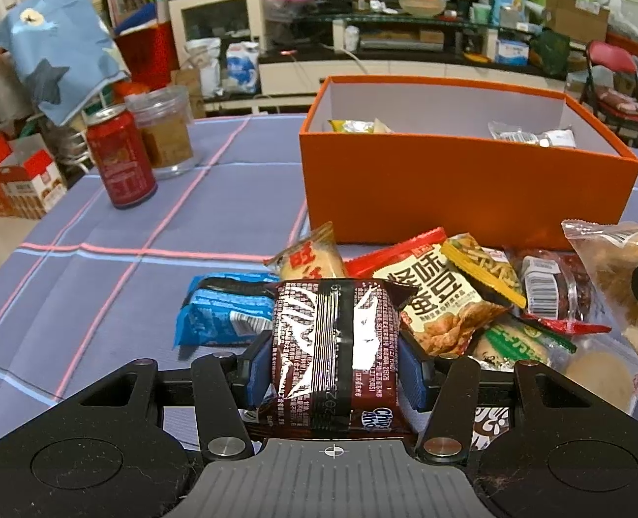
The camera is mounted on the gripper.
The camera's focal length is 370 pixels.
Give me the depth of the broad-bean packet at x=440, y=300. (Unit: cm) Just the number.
22.0
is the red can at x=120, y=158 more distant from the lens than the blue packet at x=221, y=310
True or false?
True.
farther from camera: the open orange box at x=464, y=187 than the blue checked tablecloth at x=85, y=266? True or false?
False.
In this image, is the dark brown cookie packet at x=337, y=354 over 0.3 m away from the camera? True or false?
False.
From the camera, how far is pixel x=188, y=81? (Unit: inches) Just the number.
57.0
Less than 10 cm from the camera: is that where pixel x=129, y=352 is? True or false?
False.
